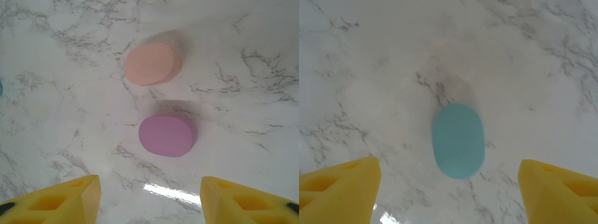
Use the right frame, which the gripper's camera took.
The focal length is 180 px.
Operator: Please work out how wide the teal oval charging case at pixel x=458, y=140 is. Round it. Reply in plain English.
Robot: Somewhere near 4 cm.
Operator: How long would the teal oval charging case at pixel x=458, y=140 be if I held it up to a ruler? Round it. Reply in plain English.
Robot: That's around 6 cm.
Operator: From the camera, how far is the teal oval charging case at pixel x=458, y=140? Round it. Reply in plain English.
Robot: That's 14 cm.
